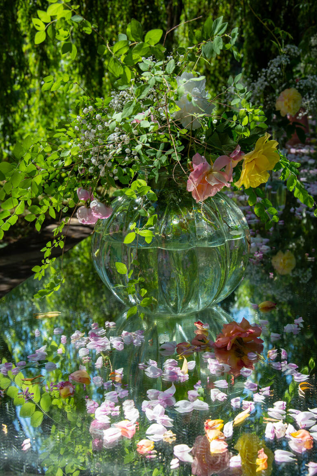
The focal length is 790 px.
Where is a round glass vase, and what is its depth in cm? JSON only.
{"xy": [174, 250], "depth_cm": 120.4}
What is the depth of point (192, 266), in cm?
120.9
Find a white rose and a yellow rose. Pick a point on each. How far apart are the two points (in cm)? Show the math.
White rose: pixel (189, 105), depth ≈ 113.9 cm
Yellow rose: pixel (258, 162), depth ≈ 114.4 cm
Difference across the image ≈ 13.1 cm
Depth difference = 114.4 - 113.9 = 0.5 cm
Total distance = √(difference across the image² + depth difference²) = √(13.1² + 0.5²) = 13.1 cm
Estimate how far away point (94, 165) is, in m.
1.20
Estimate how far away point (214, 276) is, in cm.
123.1
